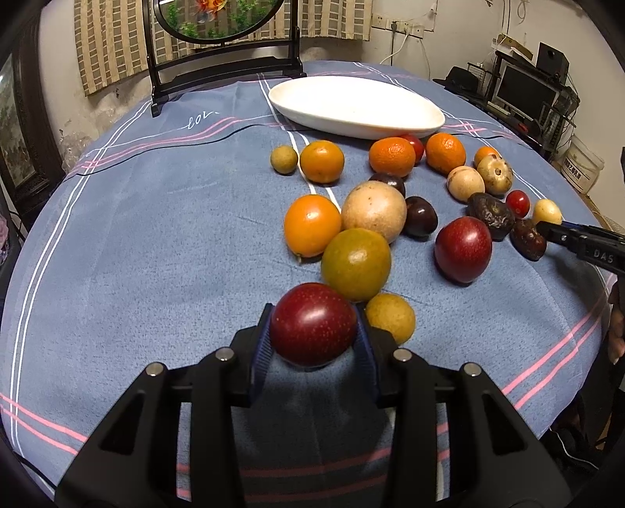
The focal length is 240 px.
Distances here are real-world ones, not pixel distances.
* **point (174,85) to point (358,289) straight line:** 0.598 m.
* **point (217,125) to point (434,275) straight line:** 0.300 m.
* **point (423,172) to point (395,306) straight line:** 0.172 m.
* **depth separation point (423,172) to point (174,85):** 0.174 m.
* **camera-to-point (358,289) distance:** 0.115 m.
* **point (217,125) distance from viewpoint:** 0.269 m.
